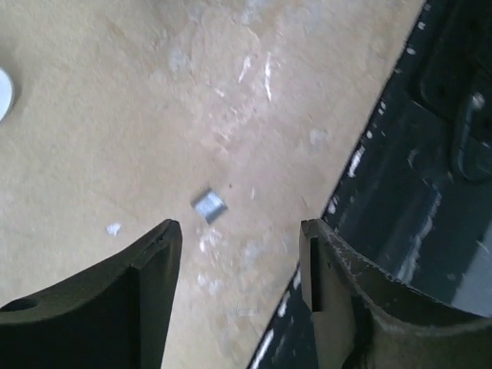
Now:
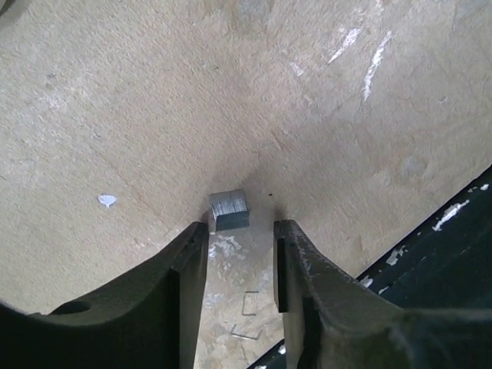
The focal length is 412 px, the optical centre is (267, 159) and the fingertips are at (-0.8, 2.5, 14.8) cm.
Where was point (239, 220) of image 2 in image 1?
[218, 214]
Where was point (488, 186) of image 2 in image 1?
[372, 134]
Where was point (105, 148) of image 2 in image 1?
[103, 188]
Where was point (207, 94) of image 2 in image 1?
[165, 126]
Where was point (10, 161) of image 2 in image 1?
[34, 220]
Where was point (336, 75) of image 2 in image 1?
[246, 89]
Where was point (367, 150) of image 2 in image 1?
[284, 133]
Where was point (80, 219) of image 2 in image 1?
[96, 251]
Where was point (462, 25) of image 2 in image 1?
[312, 36]
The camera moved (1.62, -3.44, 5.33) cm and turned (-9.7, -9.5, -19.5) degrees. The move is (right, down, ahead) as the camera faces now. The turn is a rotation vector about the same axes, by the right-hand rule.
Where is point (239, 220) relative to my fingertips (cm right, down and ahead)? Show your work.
Match in image 1: (218, 214)
Lens distortion: small
Without the rotation = (218, 214) rotated by (9.7, 9.5, 19.5) degrees = (282, 137)
Shift in y = 137 − 220 = -83 px
Pixels from centre = 137 − 159 = -22 px
Depth = (focal length × move down − pixels from centre × move ahead) / shift = (412 × (-3.44) − (-22) × 5.33) / (-83) = (-1417.28 − (-117.26)) / (-83) = -1300.02 / (-83) = 15.7 cm
Right of the camera = (x − centre x) × depth / focal length = (239 − 267) × 15.7 / 412 = -1.1 cm
Down from the camera = (y − centre y) × depth / focal length = (220 − 159) × 15.7 / 412 = 2.3 cm
From the fingertips = (right, down, depth) − fingertips = (-1.1, 2.3, 15.7) − (-0.8, 2.5, 14.8) = (-0.3, -0.2, 0.9) cm
If I closed now, would that point be between the fingertips? maybe
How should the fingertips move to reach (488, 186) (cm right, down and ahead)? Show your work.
Match in image 1: (372, 134)
Lens distortion: small
Without the rotation = (372, 134) rotated by (9.7, 9.5, 19.5) degrees = (465, 112)
Shift in y = 112 − 186 = -74 px
Pixels from centre = 112 − 159 = -47 px
Depth = (focal length × move down − pixels from centre × move ahead) / shift = (412 × (-3.44) − (-47) × 5.33) / (-74) = (-1417.28 − (-250.51)) / (-74) = -1166.77 / (-74) = 15.8 cm
Right of the camera = (x − centre x) × depth / focal length = (488 − 267) × 15.8 / 412 = 8.5 cm
Down from the camera = (y − centre y) × depth / focal length = (186 − 159) × 15.8 / 412 = 1.0 cm
From the fingertips = (right, down, depth) − fingertips = (8.5, 1.0, 15.8) − (-0.8, 2.5, 14.8) = (9.3, -1.5, 1.0) cm
If I closed now, would that point be between the fingertips? no
